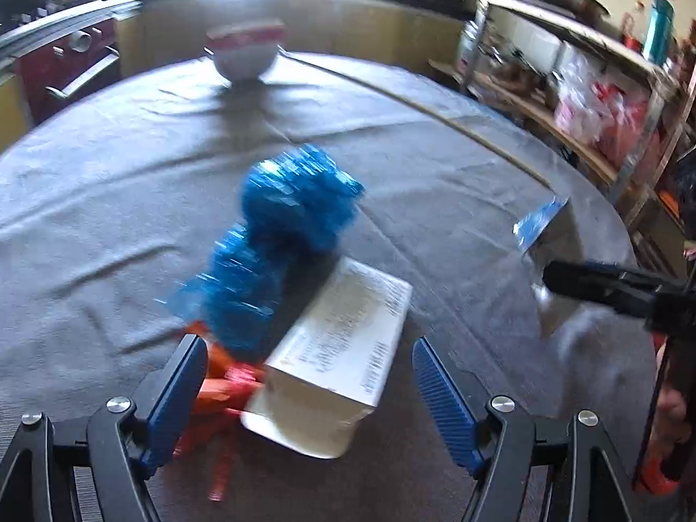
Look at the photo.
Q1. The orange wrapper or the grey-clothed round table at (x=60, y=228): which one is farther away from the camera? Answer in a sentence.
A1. It's the grey-clothed round table.

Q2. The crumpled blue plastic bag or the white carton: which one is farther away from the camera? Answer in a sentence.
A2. It's the crumpled blue plastic bag.

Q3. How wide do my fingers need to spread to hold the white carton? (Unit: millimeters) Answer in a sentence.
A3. My estimate is 48 mm.

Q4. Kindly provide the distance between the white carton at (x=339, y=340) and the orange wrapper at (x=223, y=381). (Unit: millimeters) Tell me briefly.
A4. roughly 56 mm

